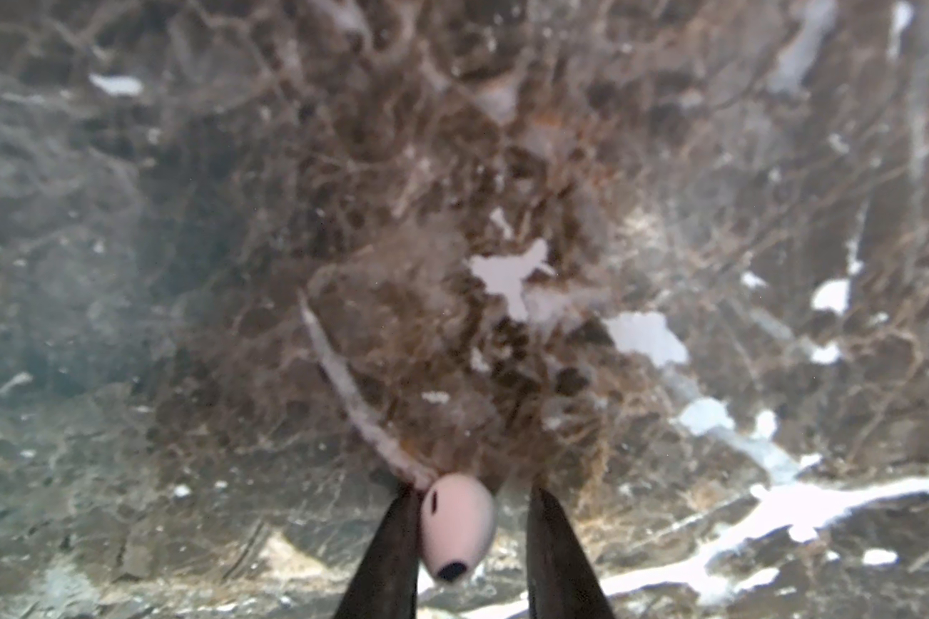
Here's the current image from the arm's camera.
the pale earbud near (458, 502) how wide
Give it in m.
0.013 m
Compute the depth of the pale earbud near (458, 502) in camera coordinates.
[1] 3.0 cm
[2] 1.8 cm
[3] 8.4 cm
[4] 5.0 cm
[3] 8.4 cm
